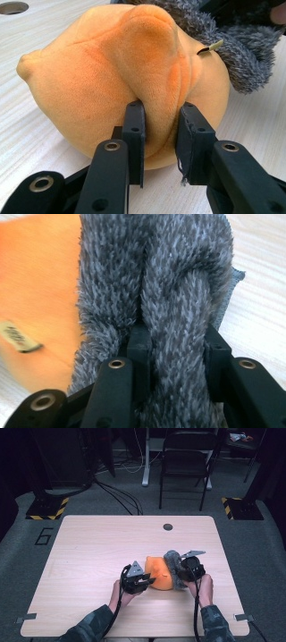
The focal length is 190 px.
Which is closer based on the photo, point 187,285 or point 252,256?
point 187,285

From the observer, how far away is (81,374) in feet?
0.311

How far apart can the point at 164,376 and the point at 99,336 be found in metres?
0.036

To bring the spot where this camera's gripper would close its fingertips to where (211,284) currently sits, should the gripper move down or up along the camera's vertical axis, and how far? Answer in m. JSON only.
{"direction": "up", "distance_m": 0.023}

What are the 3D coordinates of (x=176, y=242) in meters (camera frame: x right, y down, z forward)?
(0.013, -0.030, 0.075)

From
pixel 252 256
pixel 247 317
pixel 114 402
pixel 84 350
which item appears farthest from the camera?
pixel 252 256

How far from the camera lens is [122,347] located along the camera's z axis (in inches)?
3.62

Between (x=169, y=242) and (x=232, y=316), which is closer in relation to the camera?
(x=169, y=242)

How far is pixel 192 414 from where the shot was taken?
70 mm

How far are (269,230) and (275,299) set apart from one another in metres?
0.100

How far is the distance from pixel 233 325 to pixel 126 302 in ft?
0.443

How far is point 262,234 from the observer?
227 mm

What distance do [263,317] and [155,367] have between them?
15.8cm

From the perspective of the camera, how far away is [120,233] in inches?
2.99

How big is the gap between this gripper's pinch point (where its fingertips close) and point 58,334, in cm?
7.7

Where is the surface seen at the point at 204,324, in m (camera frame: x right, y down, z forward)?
(0.025, 0.002, 0.078)

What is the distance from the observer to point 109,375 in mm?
65

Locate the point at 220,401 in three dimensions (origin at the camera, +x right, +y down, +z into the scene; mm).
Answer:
(31, 32, 75)

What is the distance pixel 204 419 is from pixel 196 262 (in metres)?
0.061

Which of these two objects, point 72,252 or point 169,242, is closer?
point 169,242

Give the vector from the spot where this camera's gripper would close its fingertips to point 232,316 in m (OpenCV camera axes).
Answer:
(0.073, -0.011, 0.074)

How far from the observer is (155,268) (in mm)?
78

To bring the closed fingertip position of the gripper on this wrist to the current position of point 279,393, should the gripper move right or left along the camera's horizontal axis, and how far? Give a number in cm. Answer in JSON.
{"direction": "right", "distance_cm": 2.4}

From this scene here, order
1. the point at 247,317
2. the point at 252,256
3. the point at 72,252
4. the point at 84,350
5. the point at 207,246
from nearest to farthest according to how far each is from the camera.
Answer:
the point at 207,246
the point at 84,350
the point at 72,252
the point at 247,317
the point at 252,256

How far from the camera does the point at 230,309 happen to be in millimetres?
189

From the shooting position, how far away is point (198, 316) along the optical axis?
0.076 meters

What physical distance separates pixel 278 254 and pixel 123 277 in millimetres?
218
